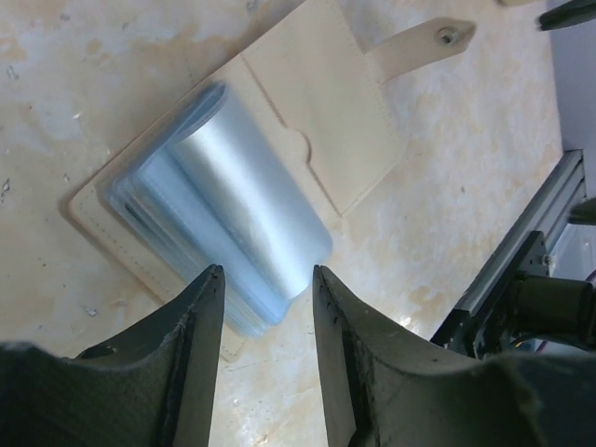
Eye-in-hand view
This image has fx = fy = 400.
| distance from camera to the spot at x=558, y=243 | 0.541 metres |
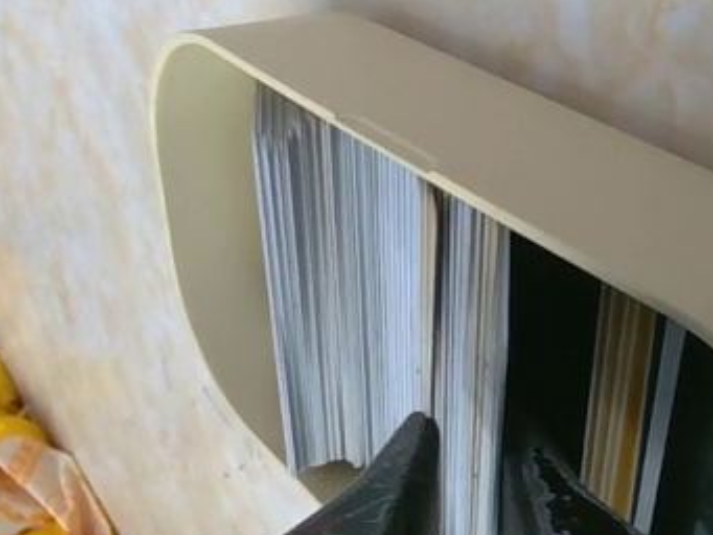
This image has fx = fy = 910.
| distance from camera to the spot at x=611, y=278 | 0.109 metres |
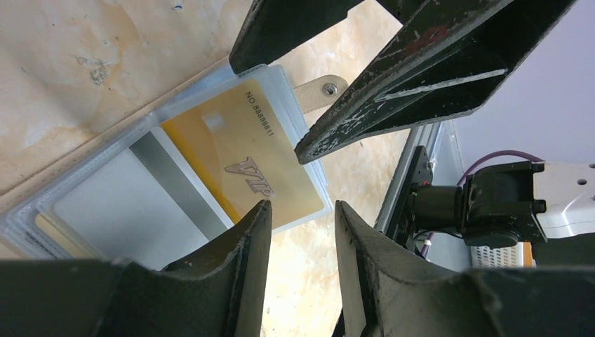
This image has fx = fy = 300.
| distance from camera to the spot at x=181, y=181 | 0.151 metres |
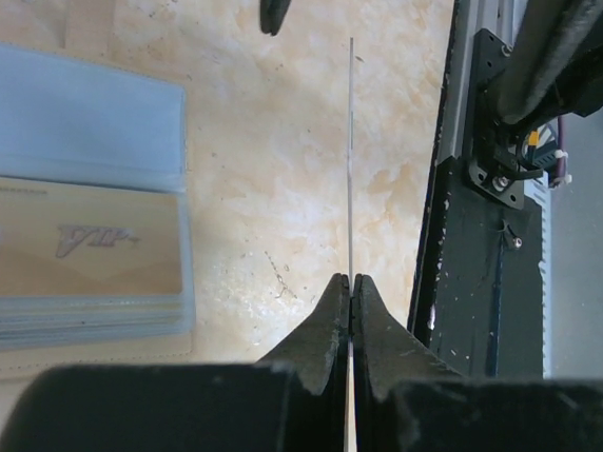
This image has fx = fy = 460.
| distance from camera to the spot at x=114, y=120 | 0.240 metres |
